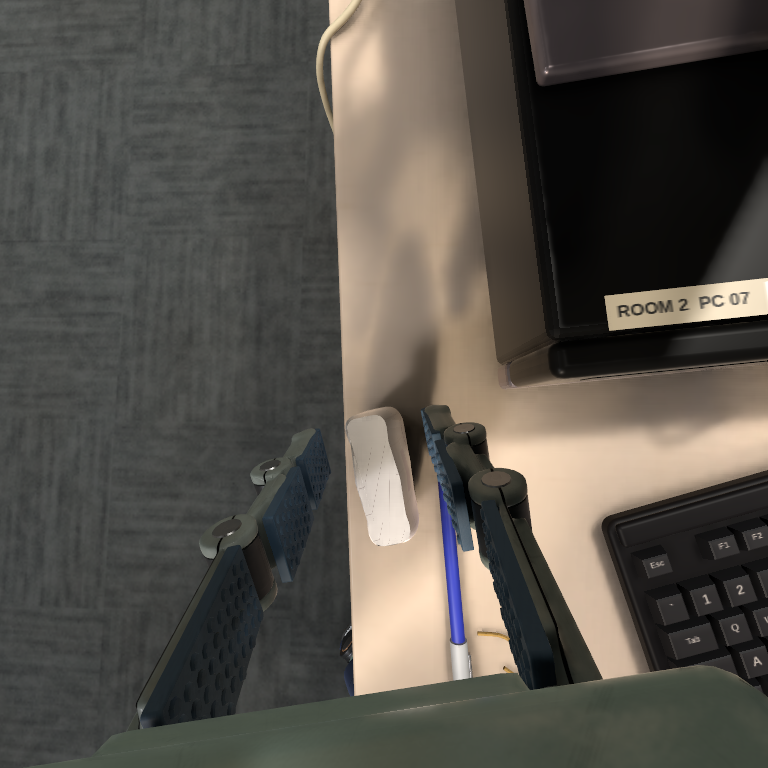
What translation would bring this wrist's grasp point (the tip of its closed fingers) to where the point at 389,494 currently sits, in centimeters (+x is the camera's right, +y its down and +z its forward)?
(0.7, 1.6, 0.2)

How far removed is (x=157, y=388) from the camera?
1035 millimetres

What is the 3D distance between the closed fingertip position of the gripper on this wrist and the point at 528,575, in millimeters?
98

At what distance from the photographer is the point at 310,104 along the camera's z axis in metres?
1.057

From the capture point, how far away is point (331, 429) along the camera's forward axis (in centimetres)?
99.8

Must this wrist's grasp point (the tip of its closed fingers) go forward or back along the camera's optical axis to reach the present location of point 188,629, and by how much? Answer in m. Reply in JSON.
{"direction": "back", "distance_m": 0.088}

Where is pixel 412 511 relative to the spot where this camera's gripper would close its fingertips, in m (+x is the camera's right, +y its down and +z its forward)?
(0.018, 0.028, 0.015)

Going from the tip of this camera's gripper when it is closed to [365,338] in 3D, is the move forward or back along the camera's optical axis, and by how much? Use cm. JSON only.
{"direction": "forward", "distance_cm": 8.9}

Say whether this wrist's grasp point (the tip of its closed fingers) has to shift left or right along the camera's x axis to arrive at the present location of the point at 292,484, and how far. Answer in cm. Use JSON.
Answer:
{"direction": "left", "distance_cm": 2.8}

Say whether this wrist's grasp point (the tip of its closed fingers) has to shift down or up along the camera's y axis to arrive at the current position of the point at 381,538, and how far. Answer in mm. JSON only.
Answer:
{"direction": "down", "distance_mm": 36}

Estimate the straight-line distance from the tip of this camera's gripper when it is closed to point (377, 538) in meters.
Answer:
0.036

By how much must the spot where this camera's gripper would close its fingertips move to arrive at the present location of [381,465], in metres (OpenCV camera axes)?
(0.003, 0.003, 0.000)

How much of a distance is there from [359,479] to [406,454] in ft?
0.122

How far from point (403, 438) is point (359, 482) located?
47 millimetres

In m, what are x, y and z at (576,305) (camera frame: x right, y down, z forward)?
(0.076, -0.031, 0.152)

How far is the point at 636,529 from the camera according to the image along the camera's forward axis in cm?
22.2

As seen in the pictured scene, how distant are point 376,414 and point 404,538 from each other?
57 millimetres

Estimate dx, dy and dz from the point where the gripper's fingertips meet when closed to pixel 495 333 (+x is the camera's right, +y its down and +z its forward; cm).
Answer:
(7.4, -6.5, 7.2)

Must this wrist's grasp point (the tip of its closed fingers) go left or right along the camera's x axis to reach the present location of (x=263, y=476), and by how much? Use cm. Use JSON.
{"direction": "left", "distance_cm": 4.1}

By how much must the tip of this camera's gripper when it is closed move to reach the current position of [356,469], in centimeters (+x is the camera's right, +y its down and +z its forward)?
(-0.8, 0.5, 0.1)
